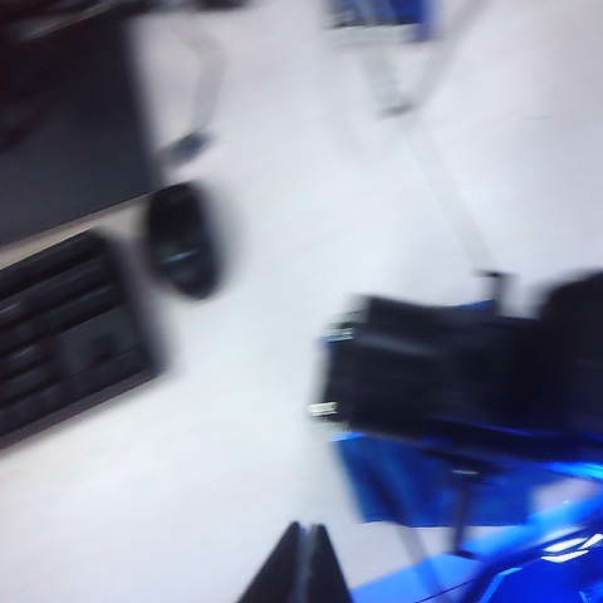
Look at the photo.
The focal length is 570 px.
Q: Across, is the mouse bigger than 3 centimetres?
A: yep
